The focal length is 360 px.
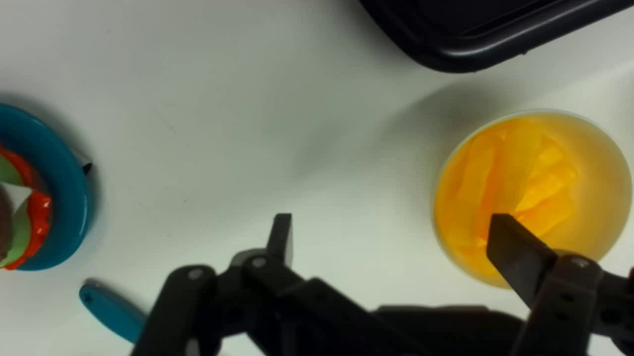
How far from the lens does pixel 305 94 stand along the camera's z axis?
0.19m

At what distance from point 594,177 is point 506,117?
0.158 ft

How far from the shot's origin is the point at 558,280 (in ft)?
0.33

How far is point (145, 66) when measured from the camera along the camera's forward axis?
0.627 feet

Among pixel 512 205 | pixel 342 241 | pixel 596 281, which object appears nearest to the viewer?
pixel 596 281

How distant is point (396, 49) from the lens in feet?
0.59

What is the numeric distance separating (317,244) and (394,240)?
0.144 ft

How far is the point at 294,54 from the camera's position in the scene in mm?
184

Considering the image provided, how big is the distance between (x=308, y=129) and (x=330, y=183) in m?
0.03

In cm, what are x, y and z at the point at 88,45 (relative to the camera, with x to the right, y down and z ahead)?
(-12.0, -7.0, 19.1)

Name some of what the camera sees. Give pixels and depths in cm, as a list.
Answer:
- white bowl (605, 185): 16.8 cm

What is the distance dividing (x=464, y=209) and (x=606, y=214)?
6.3cm

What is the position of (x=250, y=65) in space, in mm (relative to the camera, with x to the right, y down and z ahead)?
(-35, -59, 187)

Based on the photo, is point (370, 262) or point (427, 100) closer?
point (427, 100)

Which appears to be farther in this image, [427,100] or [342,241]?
[342,241]

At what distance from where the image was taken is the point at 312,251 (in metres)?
0.21

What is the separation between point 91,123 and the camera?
202mm

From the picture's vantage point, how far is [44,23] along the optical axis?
0.620 ft
